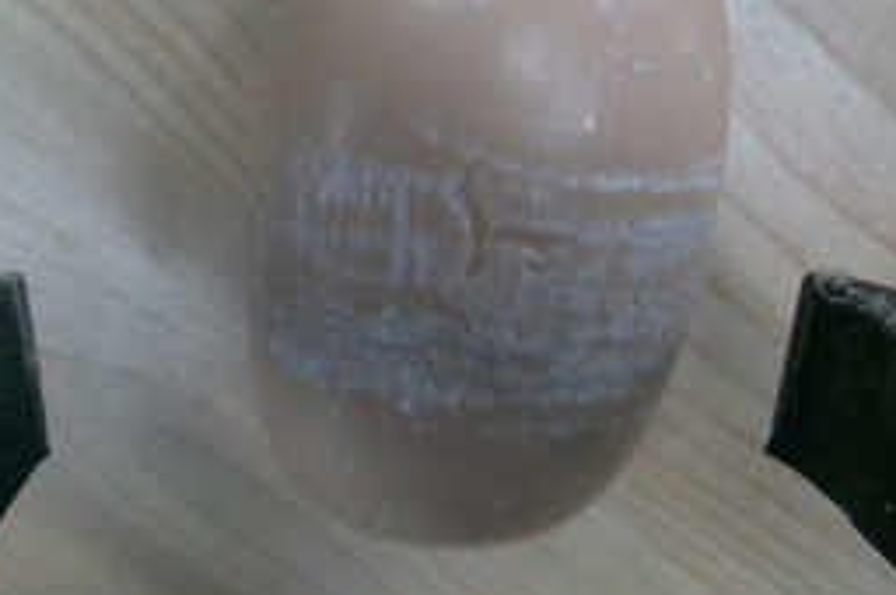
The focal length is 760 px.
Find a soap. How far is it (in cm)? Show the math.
Position in the image: (491, 190)
Edge pixels: (264, 178), (713, 222)
Span in pixels = √((713 - 264)² + (222 - 178)²) = 451 px
Actual span ≈ 4.9 cm
Distance = focal length · actual span / span in pixels = 760 · 4.9 / 451 = 8.3 cm
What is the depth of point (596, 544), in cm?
13.3
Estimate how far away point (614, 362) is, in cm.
8.3
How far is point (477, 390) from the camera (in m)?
0.083
